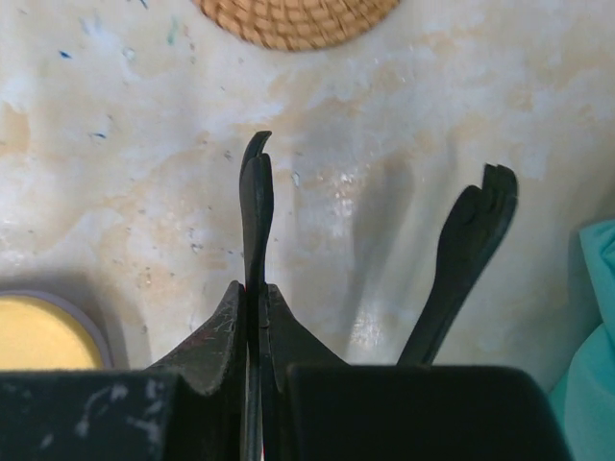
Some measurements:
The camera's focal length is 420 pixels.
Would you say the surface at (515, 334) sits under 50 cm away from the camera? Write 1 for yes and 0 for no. 1
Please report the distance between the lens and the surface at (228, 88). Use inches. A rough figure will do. It's 7 in away.
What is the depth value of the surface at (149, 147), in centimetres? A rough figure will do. Roughly 17 cm.
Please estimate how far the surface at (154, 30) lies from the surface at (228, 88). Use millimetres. roughly 37 mm
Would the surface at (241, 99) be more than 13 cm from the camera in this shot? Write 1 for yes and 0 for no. 1
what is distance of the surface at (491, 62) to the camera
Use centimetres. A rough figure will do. Depth: 18 cm.
